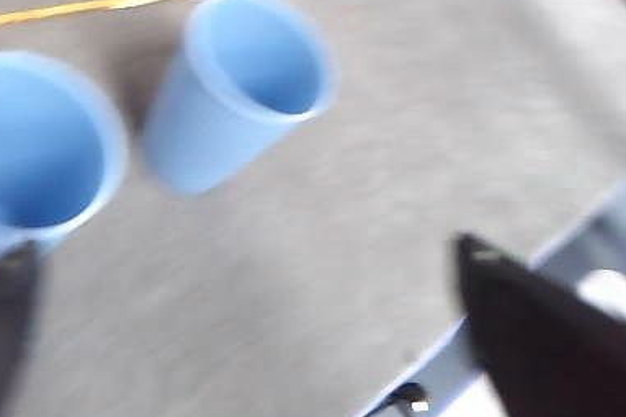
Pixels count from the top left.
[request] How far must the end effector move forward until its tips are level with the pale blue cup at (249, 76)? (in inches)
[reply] 12.0
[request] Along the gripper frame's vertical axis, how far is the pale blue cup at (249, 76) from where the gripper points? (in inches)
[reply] 2.5 down
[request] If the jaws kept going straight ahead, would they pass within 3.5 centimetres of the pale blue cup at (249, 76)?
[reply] no
